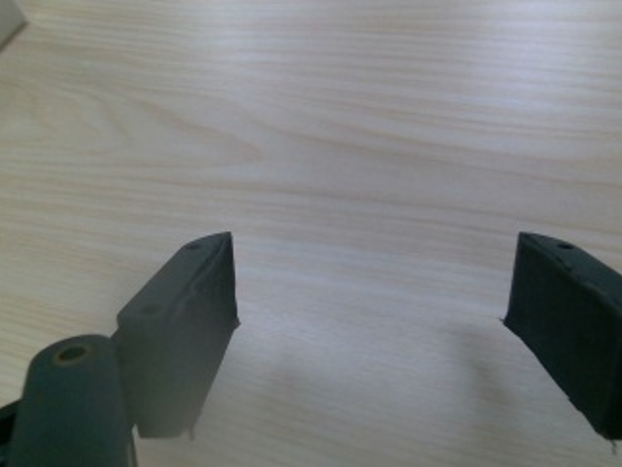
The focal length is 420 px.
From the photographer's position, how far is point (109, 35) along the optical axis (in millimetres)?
222

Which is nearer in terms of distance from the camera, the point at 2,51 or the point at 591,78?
the point at 591,78

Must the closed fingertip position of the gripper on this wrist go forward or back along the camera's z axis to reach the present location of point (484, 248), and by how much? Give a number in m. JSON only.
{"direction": "forward", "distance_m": 0.028}

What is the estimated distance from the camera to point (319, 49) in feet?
0.646

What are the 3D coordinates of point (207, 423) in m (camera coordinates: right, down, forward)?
(-0.030, 0.055, 0.125)

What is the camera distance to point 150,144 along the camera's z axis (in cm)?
18.0

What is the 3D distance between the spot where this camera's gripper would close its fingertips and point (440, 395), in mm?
47

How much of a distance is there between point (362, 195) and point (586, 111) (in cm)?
9.7

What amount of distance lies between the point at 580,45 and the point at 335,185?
0.422 ft

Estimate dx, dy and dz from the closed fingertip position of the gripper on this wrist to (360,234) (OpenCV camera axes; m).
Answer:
(0.002, -0.006, 0.037)

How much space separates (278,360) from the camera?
0.131 metres

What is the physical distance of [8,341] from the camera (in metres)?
0.145

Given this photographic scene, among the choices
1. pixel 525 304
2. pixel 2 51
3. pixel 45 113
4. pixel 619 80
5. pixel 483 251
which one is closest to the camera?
pixel 525 304

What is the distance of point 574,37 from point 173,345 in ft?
0.681

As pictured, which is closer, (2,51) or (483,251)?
(483,251)

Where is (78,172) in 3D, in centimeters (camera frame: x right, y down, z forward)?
(-9.5, -2.5, 17.8)

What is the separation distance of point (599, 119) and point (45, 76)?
0.250 m

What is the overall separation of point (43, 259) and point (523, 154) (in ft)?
0.599

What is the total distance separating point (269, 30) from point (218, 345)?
0.171 meters

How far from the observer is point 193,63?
0.667 feet

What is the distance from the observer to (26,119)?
0.648ft

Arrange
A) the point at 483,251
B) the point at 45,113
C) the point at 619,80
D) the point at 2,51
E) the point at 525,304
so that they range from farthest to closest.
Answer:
the point at 2,51 → the point at 45,113 → the point at 619,80 → the point at 483,251 → the point at 525,304

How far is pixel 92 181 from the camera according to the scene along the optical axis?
17.4cm

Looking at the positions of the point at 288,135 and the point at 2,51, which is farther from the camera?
the point at 2,51

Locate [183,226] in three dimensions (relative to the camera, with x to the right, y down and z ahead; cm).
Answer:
(-4.7, -0.3, 15.9)

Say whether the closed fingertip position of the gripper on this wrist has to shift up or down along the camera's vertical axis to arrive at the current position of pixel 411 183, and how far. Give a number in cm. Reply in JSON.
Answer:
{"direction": "up", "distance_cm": 2.5}

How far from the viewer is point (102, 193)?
0.171 m
